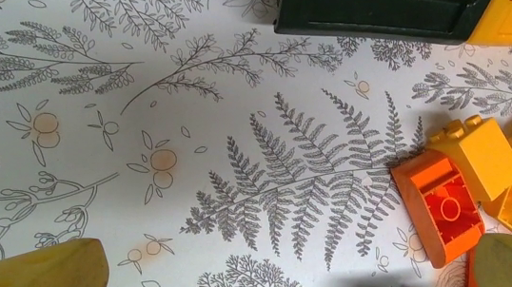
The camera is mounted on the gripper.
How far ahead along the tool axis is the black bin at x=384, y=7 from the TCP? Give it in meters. 0.135
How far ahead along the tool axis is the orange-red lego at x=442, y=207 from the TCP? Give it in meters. 0.096
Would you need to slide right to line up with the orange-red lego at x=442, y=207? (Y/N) Y
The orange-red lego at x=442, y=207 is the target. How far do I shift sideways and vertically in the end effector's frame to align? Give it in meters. 0.088 to the right, 0.065 down
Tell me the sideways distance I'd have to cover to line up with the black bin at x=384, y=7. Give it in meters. 0.052 to the right
